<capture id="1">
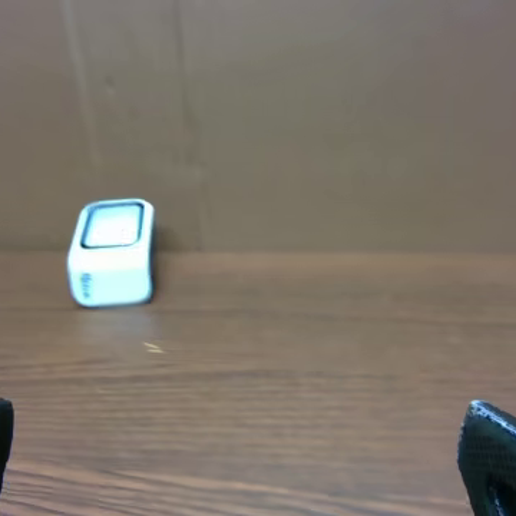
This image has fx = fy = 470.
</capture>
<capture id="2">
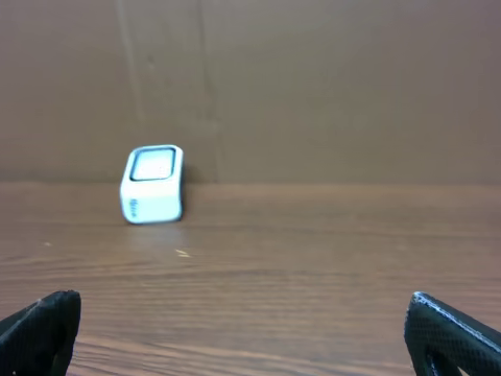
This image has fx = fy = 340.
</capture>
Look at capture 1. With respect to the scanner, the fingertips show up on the right side of the frame.
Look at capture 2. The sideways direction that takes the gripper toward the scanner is left.
